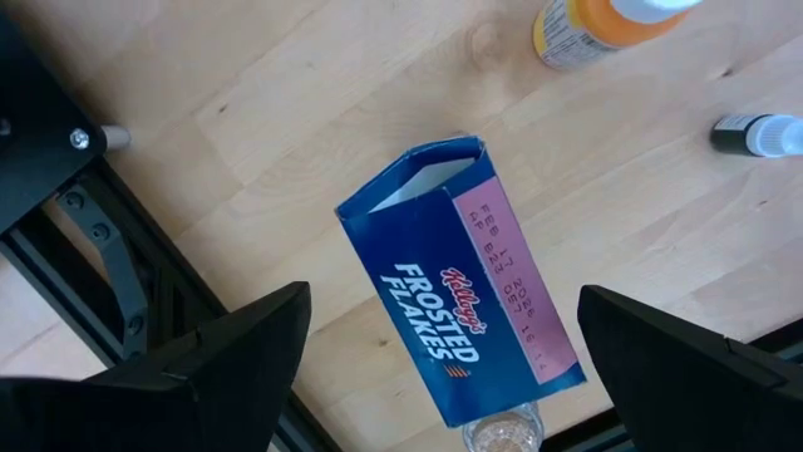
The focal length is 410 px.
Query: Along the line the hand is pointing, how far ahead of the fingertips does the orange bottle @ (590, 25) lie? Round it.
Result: 5 centimeters.
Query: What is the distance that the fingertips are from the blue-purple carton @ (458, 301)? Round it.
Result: 1 centimeter.
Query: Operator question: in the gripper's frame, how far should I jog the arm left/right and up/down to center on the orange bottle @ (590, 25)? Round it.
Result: Move the gripper 5 centimeters right and 7 centimeters up.
